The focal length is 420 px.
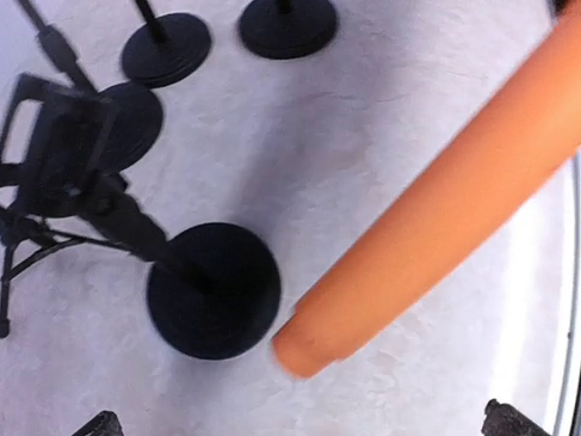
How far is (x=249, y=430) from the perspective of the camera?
0.290m

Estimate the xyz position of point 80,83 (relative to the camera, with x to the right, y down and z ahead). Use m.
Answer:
(-0.192, -0.124, 0.341)

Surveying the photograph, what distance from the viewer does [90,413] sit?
0.308m

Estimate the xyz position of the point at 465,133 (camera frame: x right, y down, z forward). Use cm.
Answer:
(5.6, -2.7, 12.4)

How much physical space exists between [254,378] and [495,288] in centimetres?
20.3

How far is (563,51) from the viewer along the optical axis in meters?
0.102

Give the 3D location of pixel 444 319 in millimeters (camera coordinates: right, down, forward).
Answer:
(118, 78, 303)

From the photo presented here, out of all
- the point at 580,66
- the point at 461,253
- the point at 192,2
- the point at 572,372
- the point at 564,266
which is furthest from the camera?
the point at 192,2

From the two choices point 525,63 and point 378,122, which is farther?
point 378,122

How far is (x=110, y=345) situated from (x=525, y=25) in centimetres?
55.6

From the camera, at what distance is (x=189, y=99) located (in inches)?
16.55

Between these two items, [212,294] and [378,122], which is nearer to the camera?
[212,294]

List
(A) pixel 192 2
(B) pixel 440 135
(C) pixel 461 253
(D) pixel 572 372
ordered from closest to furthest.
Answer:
(C) pixel 461 253 → (D) pixel 572 372 → (B) pixel 440 135 → (A) pixel 192 2

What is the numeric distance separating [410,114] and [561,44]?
0.923 feet

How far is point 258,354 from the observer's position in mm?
313

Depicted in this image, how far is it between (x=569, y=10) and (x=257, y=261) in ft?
0.912

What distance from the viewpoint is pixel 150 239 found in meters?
0.215

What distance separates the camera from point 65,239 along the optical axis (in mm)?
365

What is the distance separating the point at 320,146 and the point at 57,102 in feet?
0.904

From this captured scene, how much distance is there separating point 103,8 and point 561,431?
2.383ft

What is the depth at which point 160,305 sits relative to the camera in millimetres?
328

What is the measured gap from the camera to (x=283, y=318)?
322 mm

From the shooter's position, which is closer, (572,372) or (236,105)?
(572,372)
